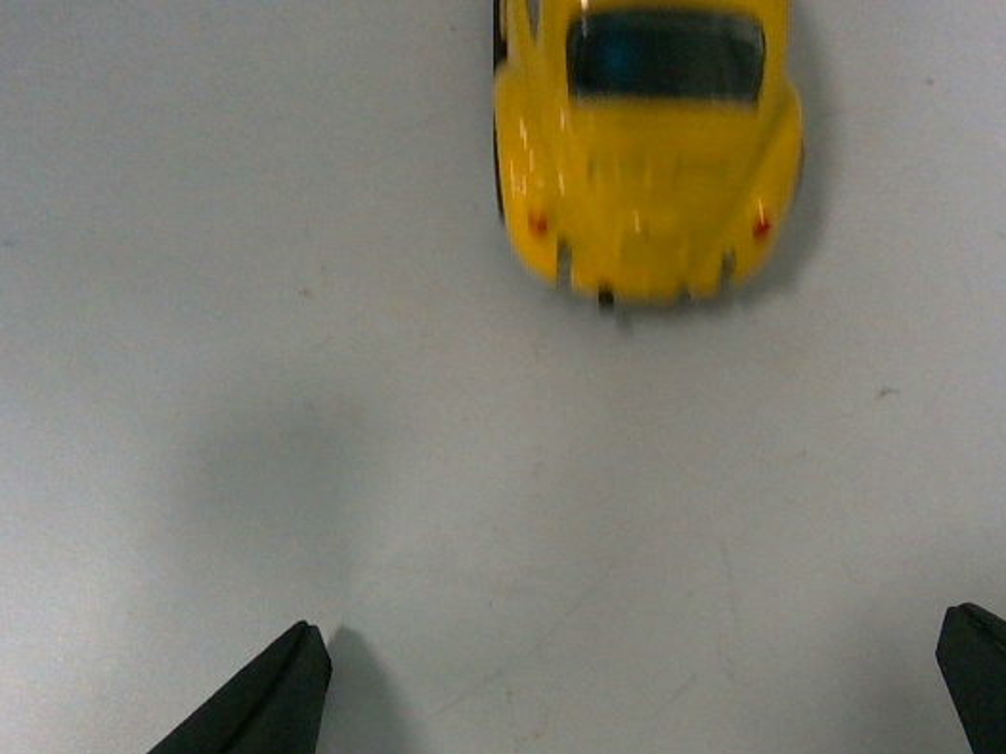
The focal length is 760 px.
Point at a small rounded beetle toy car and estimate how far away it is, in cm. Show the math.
Location: (647, 115)
Endpoints: (494, 153), (800, 153)
Span in the image = 800 - 494 = 306 px
True span ≈ 4.6 cm
Depth = focal length * true span / span in the image = 760 * 4.6 / 306 = 11.4 cm
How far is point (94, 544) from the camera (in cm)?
10.4
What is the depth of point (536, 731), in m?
0.103
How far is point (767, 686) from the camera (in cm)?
10.7
